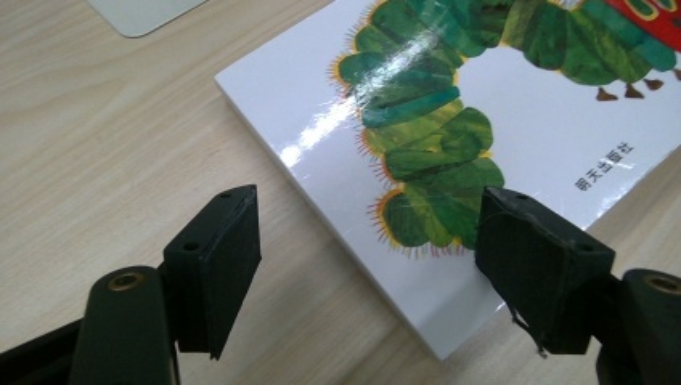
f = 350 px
Would you say the point at (119, 180) lies more than 70 mm from where the camera is?

yes

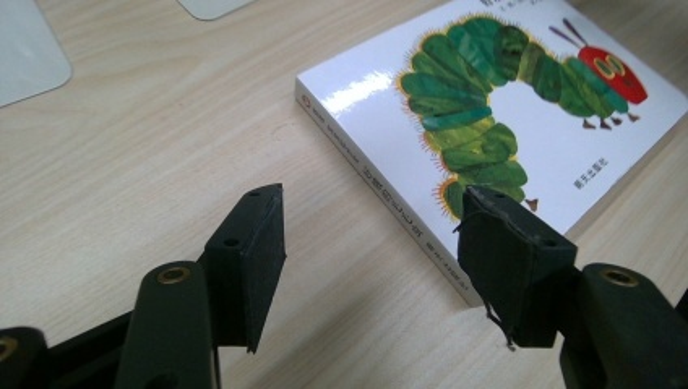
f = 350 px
Would you say the point at (252, 161) lies more than 300 mm from where the camera is?

no

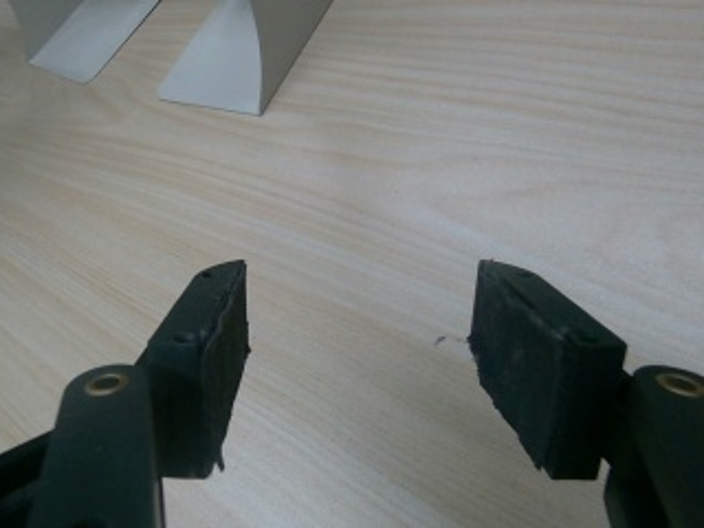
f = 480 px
Would you say the point at (280, 251) lies more than 400 mm from where the camera is?

no

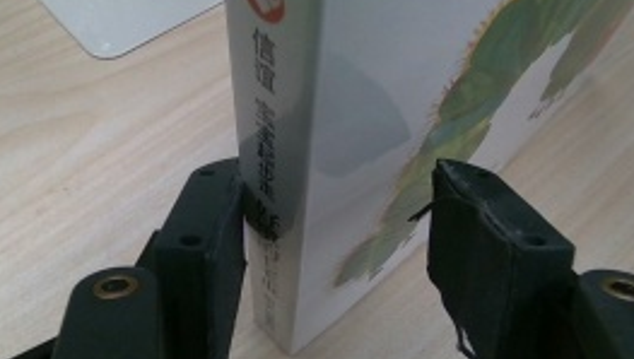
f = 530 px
Would you say the point at (54, 189) lies more than 70 mm from where the camera is?

yes

